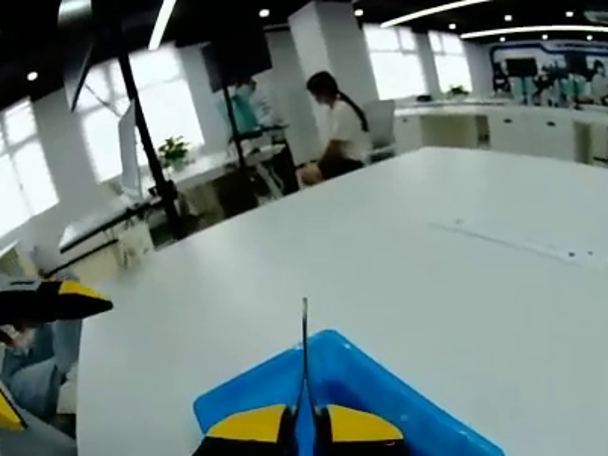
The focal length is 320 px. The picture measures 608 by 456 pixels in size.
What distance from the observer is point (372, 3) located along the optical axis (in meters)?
3.904

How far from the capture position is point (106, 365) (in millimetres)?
323

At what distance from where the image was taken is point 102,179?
356.8cm

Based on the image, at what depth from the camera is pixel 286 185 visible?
2.679m

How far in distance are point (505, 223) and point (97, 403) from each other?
617 mm

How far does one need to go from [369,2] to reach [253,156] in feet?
11.896

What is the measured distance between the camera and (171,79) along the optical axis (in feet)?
12.469

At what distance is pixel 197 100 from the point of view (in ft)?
13.237

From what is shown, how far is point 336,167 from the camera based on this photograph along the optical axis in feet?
7.139

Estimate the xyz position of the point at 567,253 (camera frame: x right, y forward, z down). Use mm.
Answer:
(353, 319, 26)

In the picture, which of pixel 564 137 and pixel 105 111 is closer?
pixel 564 137

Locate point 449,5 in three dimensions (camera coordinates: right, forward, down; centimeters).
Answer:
(227.4, 375.2, -355.8)

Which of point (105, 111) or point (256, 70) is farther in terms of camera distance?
point (105, 111)

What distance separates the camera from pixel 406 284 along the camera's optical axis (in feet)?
1.194

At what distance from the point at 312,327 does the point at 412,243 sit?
21.5cm

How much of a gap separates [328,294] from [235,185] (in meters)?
2.569

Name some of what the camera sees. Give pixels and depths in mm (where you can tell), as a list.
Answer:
- tweezers (306, 352)
- container (427, 432): 151 mm

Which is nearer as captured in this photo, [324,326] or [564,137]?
[324,326]
